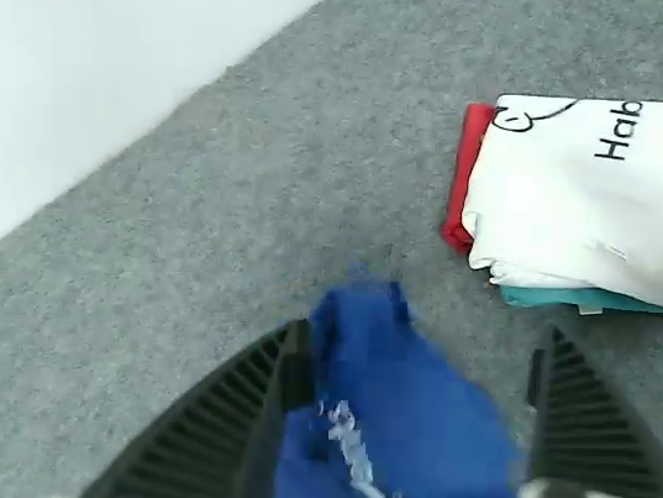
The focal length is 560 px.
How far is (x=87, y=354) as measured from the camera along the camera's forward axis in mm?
406

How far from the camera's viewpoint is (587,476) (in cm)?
8.3

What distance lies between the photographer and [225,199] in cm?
46.3

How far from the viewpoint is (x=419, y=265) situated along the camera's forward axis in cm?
41.5

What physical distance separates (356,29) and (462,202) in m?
0.244

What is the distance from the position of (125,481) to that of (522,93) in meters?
0.484

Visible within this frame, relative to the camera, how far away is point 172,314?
0.416 meters

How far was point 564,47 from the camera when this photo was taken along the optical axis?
512 mm

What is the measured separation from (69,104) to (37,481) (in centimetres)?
27.8

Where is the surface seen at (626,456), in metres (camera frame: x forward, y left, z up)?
(0.086, -0.046, -0.032)

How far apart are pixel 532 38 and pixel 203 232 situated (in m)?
0.354

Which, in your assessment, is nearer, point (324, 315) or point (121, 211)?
point (324, 315)

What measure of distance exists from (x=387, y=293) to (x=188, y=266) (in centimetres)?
15.6

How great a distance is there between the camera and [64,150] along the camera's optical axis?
46.8 centimetres

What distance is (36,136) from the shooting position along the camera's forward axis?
17.54 inches

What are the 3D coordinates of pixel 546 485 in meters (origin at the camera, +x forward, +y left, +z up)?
(0.077, -0.030, -0.033)

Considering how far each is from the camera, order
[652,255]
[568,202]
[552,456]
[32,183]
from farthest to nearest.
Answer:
[32,183], [568,202], [652,255], [552,456]

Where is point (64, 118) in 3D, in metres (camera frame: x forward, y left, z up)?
(0.454, 0.214, 0.105)

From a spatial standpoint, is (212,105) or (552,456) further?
(212,105)

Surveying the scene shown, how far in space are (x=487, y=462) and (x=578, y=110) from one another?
243 mm

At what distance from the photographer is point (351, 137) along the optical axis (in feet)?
1.583

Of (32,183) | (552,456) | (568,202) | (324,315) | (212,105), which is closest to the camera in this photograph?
(552,456)

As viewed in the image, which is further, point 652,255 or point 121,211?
point 121,211
